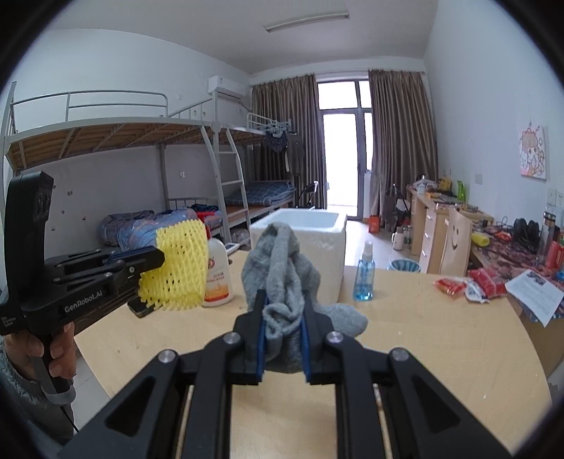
- I want to know how far the spot at (380, 148) is from the camera. Answer in centimeters. No need to be exact.
- 299 cm
- Can you tell how far the spot at (369, 366) is from the camera (centimeters)? No need to be exact.
- 6 cm
- Would you say the spot at (372, 341) sits under 60 cm away from the camera?
- yes
- How far away from the viewer does the spot at (243, 155) sit (centimeters)? No need to be exact.
- 381 cm
- Out of the spot at (354, 91) and the spot at (207, 306), which one is the farther away?
- the spot at (354, 91)
